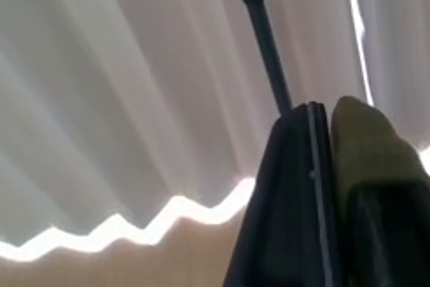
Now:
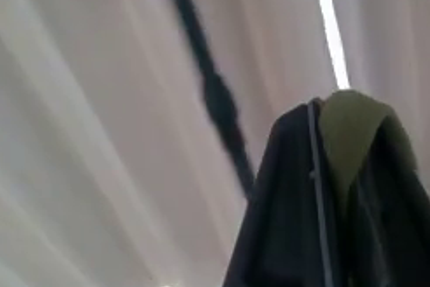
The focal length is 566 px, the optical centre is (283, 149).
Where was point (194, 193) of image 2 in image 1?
[207, 94]
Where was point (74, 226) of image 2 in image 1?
[91, 132]
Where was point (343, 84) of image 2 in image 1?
out of view
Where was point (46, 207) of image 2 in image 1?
[64, 112]
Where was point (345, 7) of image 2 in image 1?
out of view
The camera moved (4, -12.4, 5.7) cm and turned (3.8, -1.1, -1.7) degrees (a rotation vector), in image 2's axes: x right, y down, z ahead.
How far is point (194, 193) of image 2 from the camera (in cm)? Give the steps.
In image 1: (207, 94)
Lens distortion: small
Corrected for the turn = (207, 94) rotated by (-3.8, 1.1, 1.7) degrees = (219, 130)
Disparity in y = 130 - 193 = -63 px
Pixels from centre = 130 - 149 = -19 px
Depth = (focal length * move down - pixels from centre * move ahead) / disparity = (566 * (-12.4) - (-19) * 5.7) / (-63) = (-7018.4 - (-108.3)) / (-63) = -6910.1 / (-63) = 109.7 cm
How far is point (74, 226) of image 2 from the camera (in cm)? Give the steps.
In image 1: (91, 132)
Lens distortion: small
Corrected for the turn = (91, 132) rotated by (-3.8, 1.1, 1.7) degrees = (103, 164)
Disparity in y = 164 - 226 = -62 px
Pixels from centre = 164 - 149 = 15 px
Depth = (focal length * move down - pixels from centre * move ahead) / disparity = (566 * (-12.4) - 15 * 5.7) / (-62) = (-7018.4 - 85.5) / (-62) = -7103.9 / (-62) = 114.6 cm
